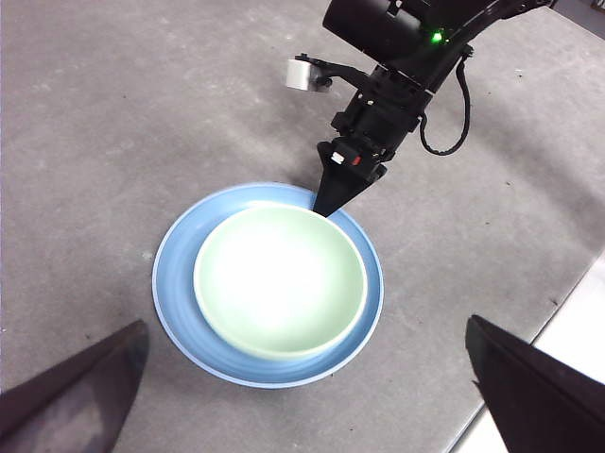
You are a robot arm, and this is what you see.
Question: Does the ray from the fingers go within 2 in of the bowl seen at [280, 278]?
Answer: No

Question: fingertips to the blue plate seen at [187, 329], forward component along the approach axis only?
Answer: About 8 in

Question: How big is the sideways gap from the hand to the blue plate seen at [187, 329], and which way?
Answer: Left by 4 in

Question: How far should the end effector advance along its axis to be level with the bowl seen at [280, 278]?
Answer: About 10 in

